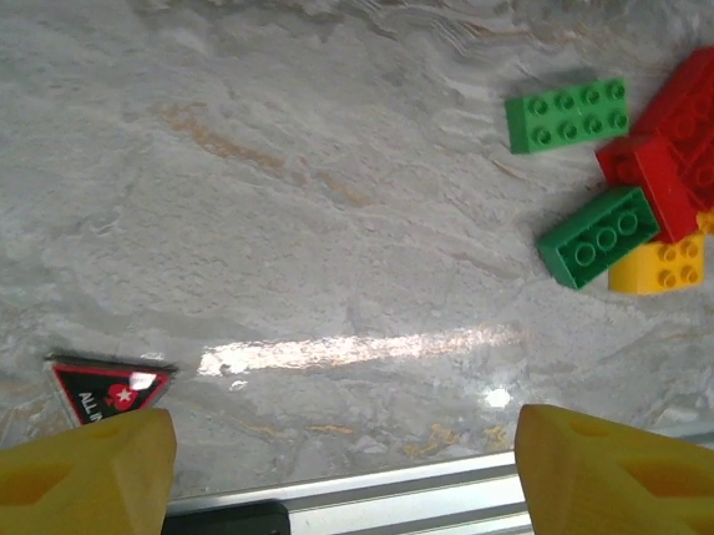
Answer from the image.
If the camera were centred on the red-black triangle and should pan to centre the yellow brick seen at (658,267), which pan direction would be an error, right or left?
left
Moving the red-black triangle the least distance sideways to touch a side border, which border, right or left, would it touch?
left
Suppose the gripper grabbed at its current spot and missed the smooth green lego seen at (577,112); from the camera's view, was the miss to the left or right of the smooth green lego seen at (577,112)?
left
